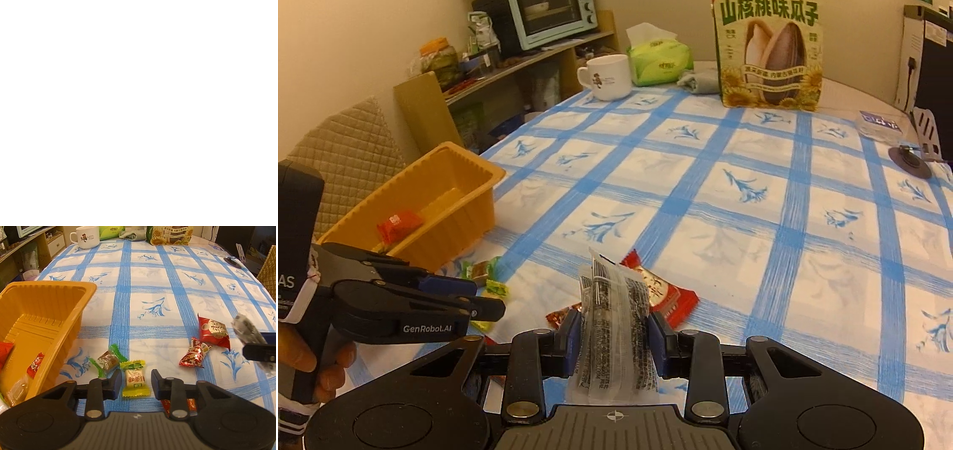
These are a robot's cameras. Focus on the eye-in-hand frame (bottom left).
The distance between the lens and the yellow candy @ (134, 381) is 16.4 centimeters.
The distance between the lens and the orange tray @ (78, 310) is 15.3 centimeters.
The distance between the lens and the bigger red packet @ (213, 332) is 19.0 centimeters.
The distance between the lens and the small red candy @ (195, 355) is 18.1 centimeters.
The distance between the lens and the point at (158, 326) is 22.8 centimeters.
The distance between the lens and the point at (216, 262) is 42.1 centimeters.
